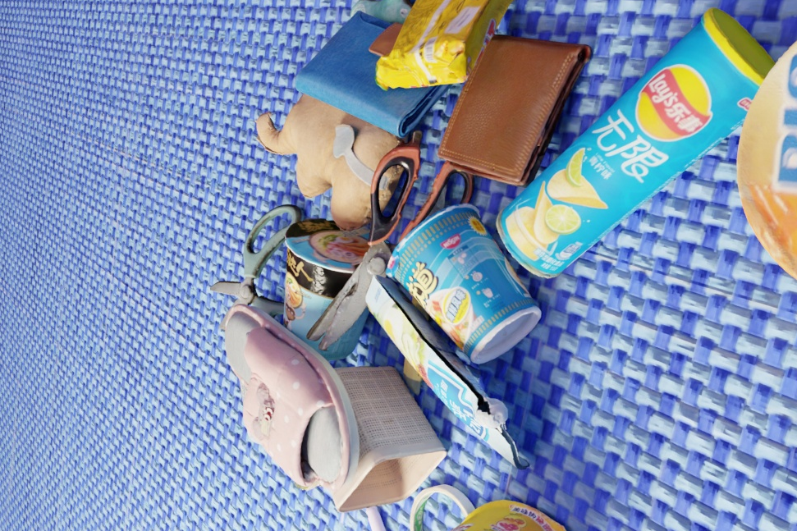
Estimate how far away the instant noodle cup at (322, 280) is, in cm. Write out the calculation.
Opposite edges: (331, 220), (329, 360)
Actual span across the line of sight: about 14.3 cm
Span in the image = sqrt((331 - 329)^2 + (360 - 220)^2) = 140 px
Focal length: about 750 px
Depth = focal length * actual span / span in the image = 750 * 14.3 / 140 = 76.6 cm
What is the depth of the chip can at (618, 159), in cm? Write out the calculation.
Opposite edges: (521, 265), (755, 38)
Actual span across the line of sight: about 23.0 cm
Span in the image = sqrt((755 - 521)^2 + (265 - 38)^2) = 326 px
Depth = focal length * actual span / span in the image = 750 * 23.0 / 326 = 52.9 cm
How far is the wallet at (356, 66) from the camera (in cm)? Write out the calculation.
Opposite edges: (327, 42), (417, 126)
Actual span across the line of sight: about 11.5 cm
Span in the image = sqrt((417 - 327)^2 + (126 - 42)^2) = 123 px
Depth = focal length * actual span / span in the image = 750 * 11.5 / 123 = 70.1 cm
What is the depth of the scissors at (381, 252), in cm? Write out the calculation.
Opposite edges: (460, 168), (306, 336)
Actual span across the line of sight: about 20.7 cm
Span in the image = sqrt((460 - 306)^2 + (336 - 168)^2) = 228 px
Depth = focal length * actual span / span in the image = 750 * 20.7 / 228 = 68.1 cm
